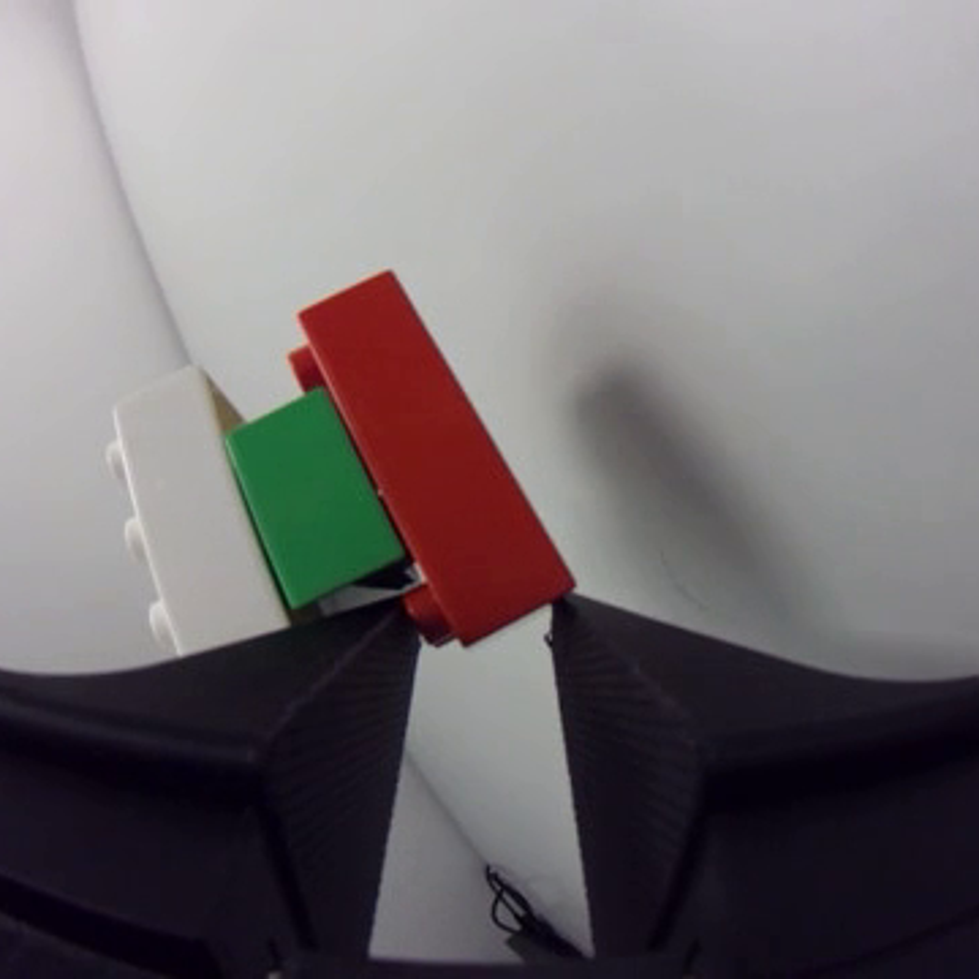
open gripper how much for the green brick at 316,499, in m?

Best guess: 0.021 metres.

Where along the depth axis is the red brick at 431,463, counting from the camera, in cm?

I'd estimate 9.9 centimetres.

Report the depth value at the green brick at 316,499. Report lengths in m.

Roughly 0.097 metres.

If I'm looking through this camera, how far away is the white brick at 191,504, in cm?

Estimated at 9.6 centimetres.

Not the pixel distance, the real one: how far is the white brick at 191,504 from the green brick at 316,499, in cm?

Best guess: 2.2 centimetres.

